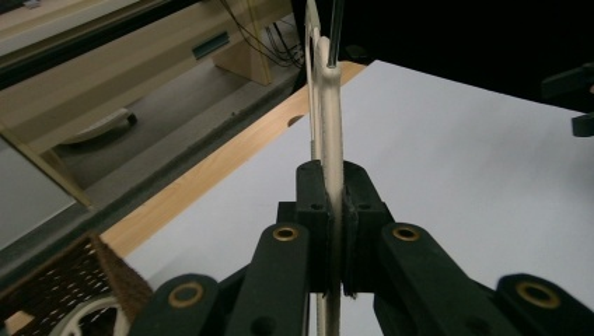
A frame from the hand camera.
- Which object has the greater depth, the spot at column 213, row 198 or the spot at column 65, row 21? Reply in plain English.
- Measured from the camera, the farther of the spot at column 213, row 198 and the spot at column 65, row 21 is the spot at column 65, row 21.
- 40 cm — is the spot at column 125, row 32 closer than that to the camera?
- no
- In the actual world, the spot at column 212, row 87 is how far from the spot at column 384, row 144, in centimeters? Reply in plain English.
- A string stretched from the spot at column 212, row 87 to the spot at column 384, row 144 would measure 165.2 cm.
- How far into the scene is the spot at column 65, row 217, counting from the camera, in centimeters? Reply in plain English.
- The distance between the lens and the spot at column 65, row 217 is 131.5 cm.
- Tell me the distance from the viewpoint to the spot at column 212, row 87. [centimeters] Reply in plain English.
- The camera is separated from the spot at column 212, row 87 by 193.3 cm.
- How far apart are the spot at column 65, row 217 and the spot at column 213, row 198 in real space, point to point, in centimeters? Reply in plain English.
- As the crow flies, the spot at column 65, row 217 to the spot at column 213, row 198 is 121.9 cm.
